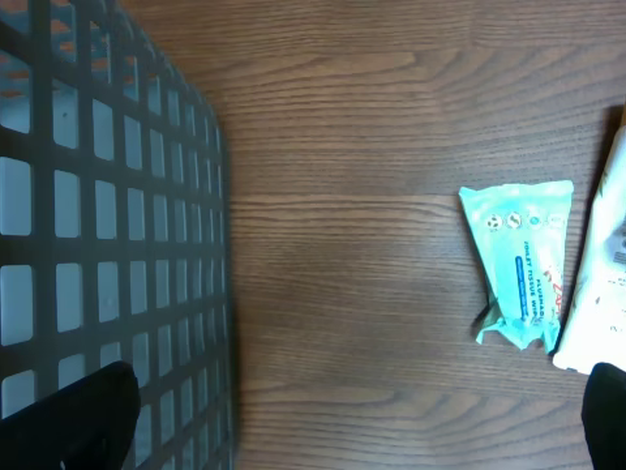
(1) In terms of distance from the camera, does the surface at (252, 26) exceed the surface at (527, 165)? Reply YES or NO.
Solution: YES
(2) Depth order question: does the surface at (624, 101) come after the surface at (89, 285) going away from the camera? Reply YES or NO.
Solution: YES
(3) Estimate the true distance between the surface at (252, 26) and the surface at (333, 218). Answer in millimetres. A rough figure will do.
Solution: 191 mm
